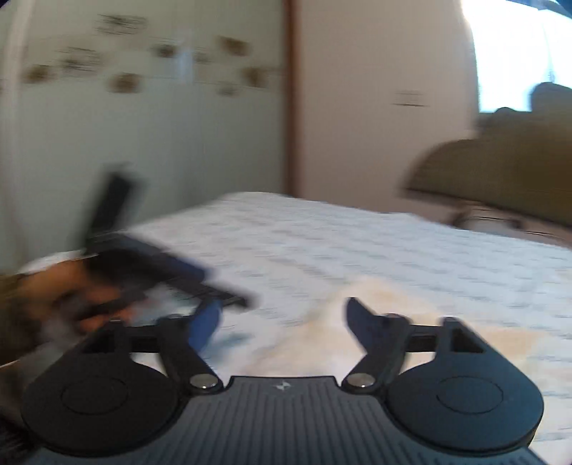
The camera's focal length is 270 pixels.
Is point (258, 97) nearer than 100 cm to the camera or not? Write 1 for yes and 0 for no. 0
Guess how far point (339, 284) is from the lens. about 42.3 cm
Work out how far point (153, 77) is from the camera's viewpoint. about 87.0 cm
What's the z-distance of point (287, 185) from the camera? about 185.4 cm
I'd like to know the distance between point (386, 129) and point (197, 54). about 110.2 cm
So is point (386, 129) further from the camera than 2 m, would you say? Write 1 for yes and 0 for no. 0
